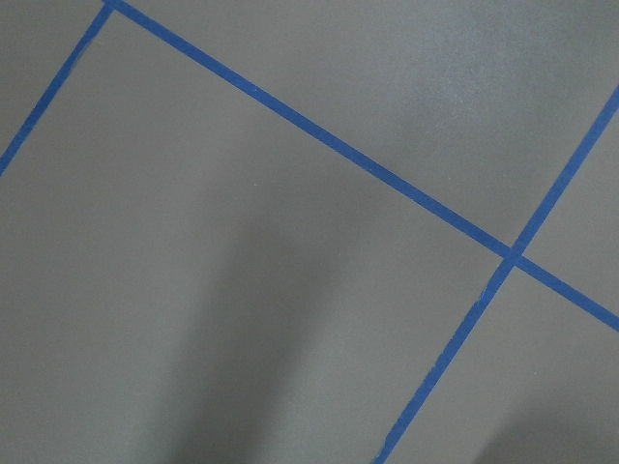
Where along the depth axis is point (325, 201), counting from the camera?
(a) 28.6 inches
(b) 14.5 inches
(b)
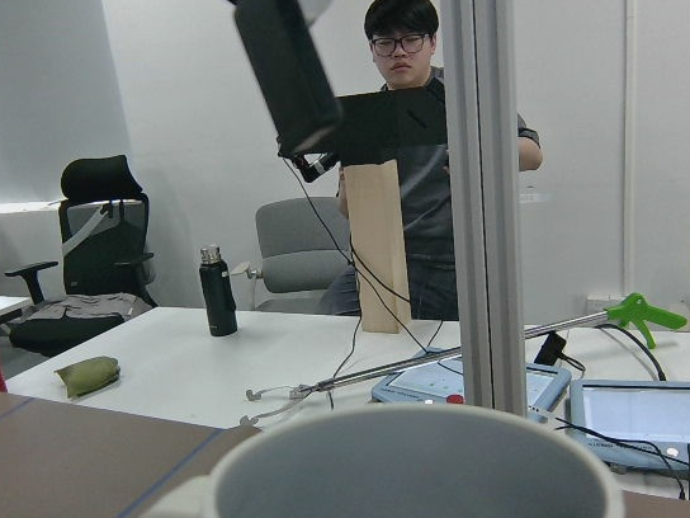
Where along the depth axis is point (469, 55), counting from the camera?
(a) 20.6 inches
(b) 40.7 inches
(a)
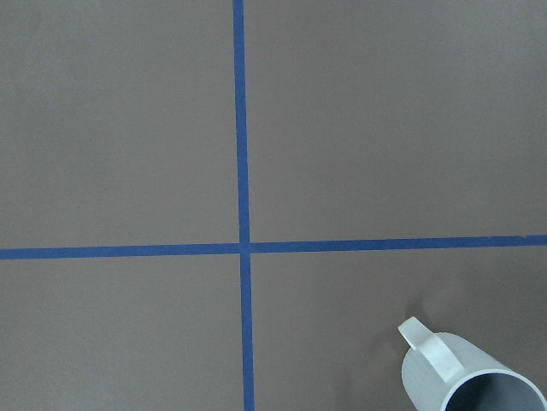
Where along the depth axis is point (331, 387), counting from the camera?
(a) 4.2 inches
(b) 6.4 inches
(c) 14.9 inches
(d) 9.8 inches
(c)
